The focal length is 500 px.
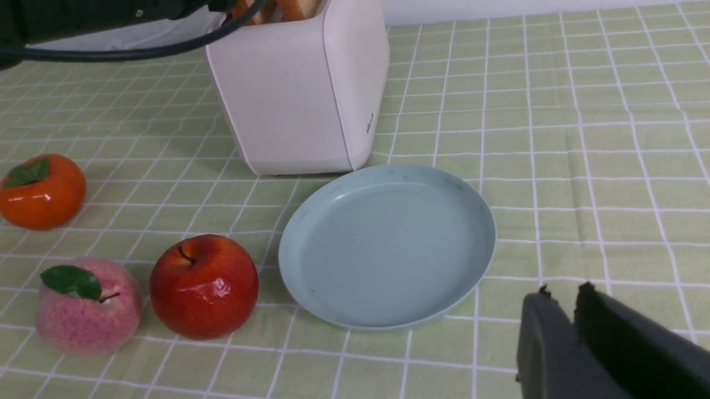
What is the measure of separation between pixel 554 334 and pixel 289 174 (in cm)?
44.3

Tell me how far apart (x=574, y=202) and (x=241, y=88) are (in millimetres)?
311

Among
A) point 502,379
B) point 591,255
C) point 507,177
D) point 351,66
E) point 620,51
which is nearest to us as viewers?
point 502,379

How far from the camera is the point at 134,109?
2.360 ft

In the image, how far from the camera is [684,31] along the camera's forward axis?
604mm

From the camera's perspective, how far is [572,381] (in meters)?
0.080

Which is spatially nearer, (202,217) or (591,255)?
(591,255)

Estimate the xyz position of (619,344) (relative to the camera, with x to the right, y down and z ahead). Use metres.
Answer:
(0.044, 0.024, 0.088)

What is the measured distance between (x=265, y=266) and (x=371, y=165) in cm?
15.7

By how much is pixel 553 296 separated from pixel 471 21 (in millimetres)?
480

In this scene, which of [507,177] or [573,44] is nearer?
[507,177]

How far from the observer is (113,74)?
0.821 m

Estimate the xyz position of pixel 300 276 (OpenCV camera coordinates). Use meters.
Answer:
(-0.056, 0.059, 0.433)

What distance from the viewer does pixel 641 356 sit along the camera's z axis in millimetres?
84

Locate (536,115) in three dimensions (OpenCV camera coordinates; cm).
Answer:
(18.3, -10.0, 54.1)

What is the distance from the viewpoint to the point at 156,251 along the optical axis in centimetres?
49.7

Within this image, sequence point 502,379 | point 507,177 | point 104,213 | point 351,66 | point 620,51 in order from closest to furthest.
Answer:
point 502,379, point 351,66, point 507,177, point 104,213, point 620,51

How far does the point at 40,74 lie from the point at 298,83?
2.246 feet

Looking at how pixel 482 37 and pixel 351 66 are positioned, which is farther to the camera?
pixel 482 37

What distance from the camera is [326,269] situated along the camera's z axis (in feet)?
1.432

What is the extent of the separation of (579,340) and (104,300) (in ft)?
1.254

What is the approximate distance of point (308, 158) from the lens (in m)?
0.487

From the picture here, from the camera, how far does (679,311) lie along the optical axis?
35.3 cm
